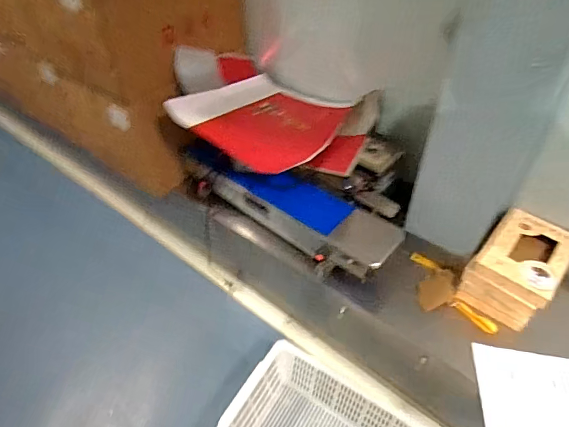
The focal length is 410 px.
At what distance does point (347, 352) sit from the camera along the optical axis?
132.9 centimetres

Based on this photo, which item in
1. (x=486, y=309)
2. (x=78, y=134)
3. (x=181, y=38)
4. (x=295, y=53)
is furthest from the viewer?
(x=78, y=134)

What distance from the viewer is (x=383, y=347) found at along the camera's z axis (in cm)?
126.4

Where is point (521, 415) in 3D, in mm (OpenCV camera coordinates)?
(515, 440, 908)

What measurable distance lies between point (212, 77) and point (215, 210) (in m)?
0.430

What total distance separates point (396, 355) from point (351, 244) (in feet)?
1.251

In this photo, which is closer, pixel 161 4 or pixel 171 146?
pixel 161 4

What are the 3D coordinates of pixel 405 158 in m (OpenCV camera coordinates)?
(0.351, -0.162, 1.206)

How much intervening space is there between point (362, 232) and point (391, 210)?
4.56 inches

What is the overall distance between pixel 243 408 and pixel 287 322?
0.384 meters

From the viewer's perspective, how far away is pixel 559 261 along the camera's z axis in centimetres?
100.0

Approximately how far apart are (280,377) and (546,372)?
0.701 metres

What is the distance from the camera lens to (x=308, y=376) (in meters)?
1.233

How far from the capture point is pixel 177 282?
4.930 feet

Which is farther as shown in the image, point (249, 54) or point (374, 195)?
point (249, 54)

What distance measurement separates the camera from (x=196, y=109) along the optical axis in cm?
109.4

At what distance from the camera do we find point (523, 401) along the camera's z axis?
934mm

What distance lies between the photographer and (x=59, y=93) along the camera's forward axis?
143.8 centimetres

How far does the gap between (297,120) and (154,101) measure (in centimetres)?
46.0

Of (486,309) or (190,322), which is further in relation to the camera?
(190,322)

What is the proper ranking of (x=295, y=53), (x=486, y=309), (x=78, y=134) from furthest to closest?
1. (x=78, y=134)
2. (x=295, y=53)
3. (x=486, y=309)

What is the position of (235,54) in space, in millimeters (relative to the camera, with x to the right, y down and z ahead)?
(-162, -520, 1336)

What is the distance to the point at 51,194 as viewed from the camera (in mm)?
1951
